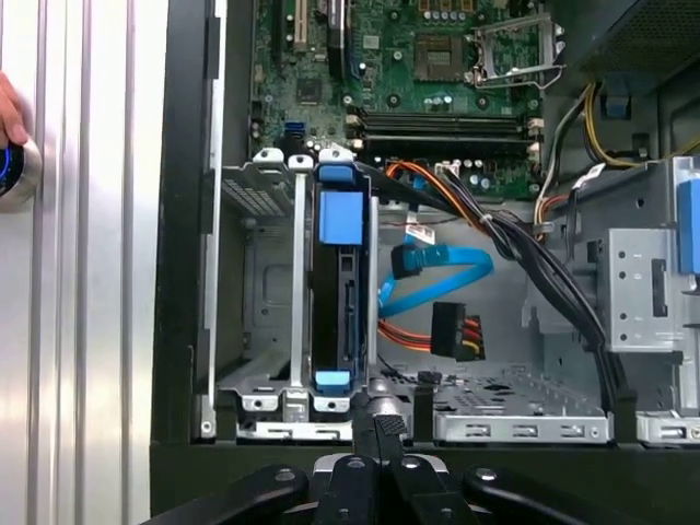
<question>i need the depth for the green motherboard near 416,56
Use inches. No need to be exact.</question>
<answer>It's roughly 14 in from the lens.</answer>
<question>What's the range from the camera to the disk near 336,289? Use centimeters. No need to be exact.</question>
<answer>Roughly 22 cm.</answer>
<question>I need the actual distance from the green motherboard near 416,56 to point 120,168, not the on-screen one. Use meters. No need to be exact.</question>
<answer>The distance is about 0.28 m.</answer>
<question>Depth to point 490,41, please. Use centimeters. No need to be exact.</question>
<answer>I'd estimate 36 cm.</answer>
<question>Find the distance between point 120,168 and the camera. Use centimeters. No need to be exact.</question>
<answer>Estimated at 38 cm.</answer>
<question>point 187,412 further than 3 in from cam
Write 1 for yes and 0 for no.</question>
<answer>1</answer>
